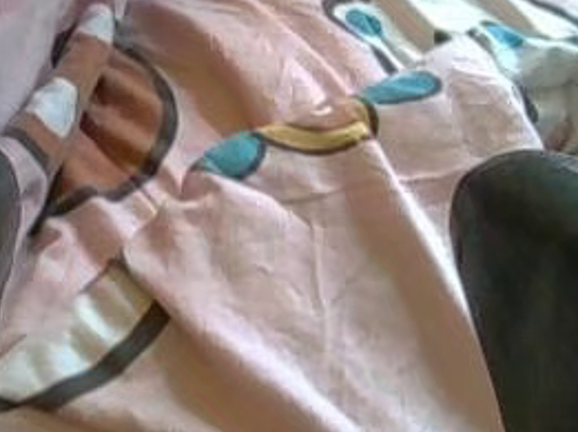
Input: Is it the case that the point at (233, 184) lies farther from the camera than the point at (548, 384)?
Output: yes
Input: What distance is the point at (362, 362) from the camera at?
Output: approximately 39.8 cm
Input: If you stretched a string from the point at (74, 16) straight to the point at (548, 384), how long would it be?
Output: approximately 53.1 cm
Input: How far back from the lens is the point at (459, 388)?
Output: approximately 40.5 cm
Input: I'm trying to figure out how much farther back the point at (74, 16) is than the point at (563, 278). Any idea?
Output: approximately 48.7 cm
Input: From the camera, how far is the point at (18, 337)?
Output: approximately 39.9 cm
